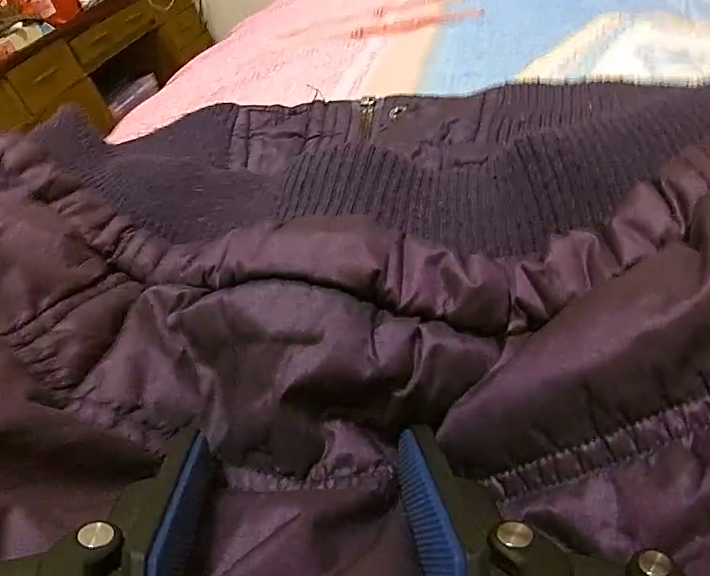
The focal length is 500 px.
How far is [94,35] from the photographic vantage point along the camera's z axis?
1379 mm

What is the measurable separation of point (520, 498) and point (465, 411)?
0.023 m

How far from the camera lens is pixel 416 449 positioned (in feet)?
0.326

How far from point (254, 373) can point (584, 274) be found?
0.086 meters

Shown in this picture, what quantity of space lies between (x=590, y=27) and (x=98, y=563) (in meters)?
0.384

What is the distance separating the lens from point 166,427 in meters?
0.124

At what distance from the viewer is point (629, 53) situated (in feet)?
0.807

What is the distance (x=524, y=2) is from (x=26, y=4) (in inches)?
76.47

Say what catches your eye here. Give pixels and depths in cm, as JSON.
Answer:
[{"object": "cluttered wooden desk", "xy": [71, 57], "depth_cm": 129.5}, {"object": "dark purple padded jacket", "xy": [376, 322], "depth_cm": 12.3}]

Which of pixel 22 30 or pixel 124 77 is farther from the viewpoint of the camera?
pixel 124 77

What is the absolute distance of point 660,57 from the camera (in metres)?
0.232

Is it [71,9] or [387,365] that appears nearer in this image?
[387,365]

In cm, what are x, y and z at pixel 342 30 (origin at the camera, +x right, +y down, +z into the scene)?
(-0.6, -25.7, 45.3)

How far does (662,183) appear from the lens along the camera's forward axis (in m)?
0.117

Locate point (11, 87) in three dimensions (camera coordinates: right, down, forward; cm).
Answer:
(-96.7, -59.9, 111.4)

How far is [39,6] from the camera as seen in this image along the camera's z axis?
1438 millimetres

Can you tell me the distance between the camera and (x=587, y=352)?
0.094 m
